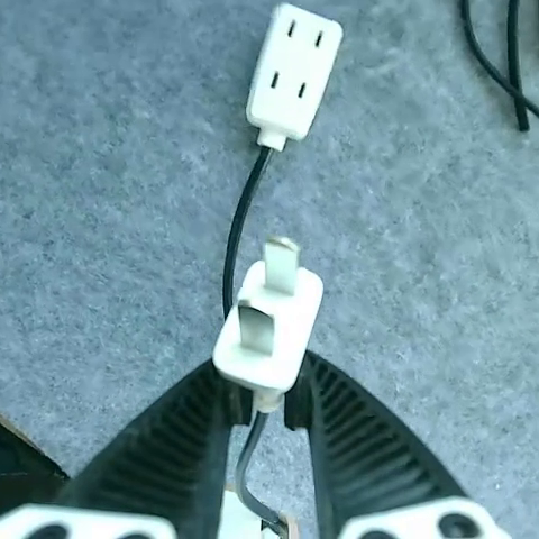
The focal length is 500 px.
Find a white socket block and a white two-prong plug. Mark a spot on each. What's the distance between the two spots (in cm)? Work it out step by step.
White socket block: at (294, 70), depth ≈ 20.5 cm
White two-prong plug: at (270, 320), depth ≈ 10.5 cm
Difference across the image ≈ 9.1 cm
Depth difference = 20.5 - 10.5 = 10.0 cm
Straight-line distance = sqrt(difference across the image^2 + depth difference^2) = sqrt(9.1^2 + 10.0^2) = 13.5 cm
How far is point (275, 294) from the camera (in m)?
0.12
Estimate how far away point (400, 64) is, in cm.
22.8
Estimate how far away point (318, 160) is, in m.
0.23
